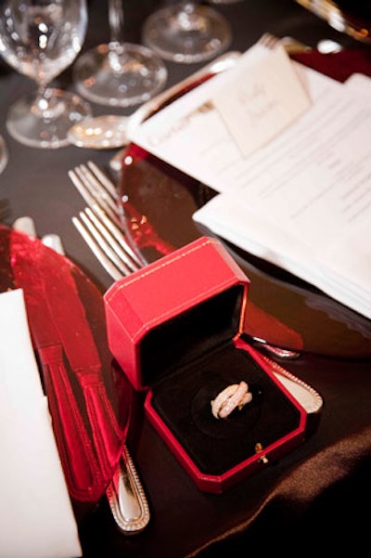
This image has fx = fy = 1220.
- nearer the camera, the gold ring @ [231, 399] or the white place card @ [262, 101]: the gold ring
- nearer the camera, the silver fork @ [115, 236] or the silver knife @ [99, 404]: the silver knife
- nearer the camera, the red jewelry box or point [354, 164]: the red jewelry box
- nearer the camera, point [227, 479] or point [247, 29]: point [227, 479]
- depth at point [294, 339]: 62.7 centimetres
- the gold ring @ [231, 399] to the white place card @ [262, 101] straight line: 22.6 centimetres
